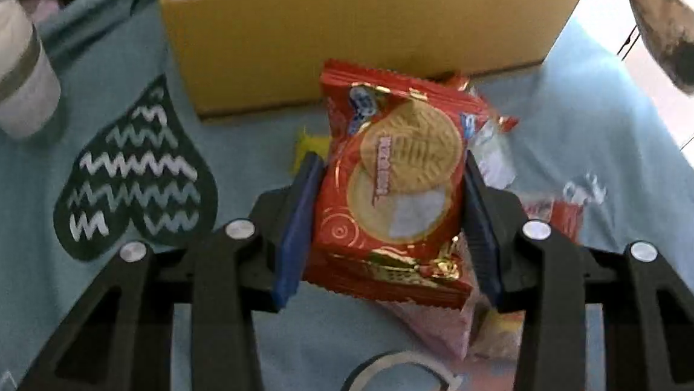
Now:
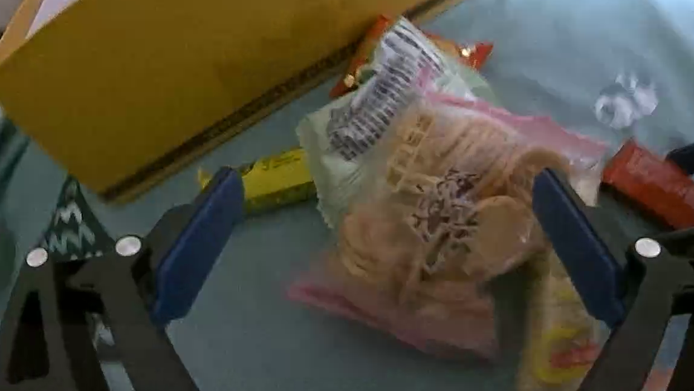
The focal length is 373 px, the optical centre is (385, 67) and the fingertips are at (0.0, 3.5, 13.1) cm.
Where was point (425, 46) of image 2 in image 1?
[480, 106]
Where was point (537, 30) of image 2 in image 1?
[549, 119]
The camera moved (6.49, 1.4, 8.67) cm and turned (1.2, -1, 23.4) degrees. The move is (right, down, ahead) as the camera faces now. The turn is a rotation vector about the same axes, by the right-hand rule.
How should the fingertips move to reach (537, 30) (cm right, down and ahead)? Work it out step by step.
In image 1: (549, 119)
Lens distortion: too large to triangulate
Depth ≈ 22.4 cm
Right of the camera ≈ 9.7 cm
Down from the camera ≈ -2.4 cm
Offset = (right, down, depth) - fingertips = (9.7, -2.4, 22.4) - (0.0, 3.5, 13.1) = (9.7, -5.9, 9.3) cm
If I closed now, would that point be between the fingertips? no
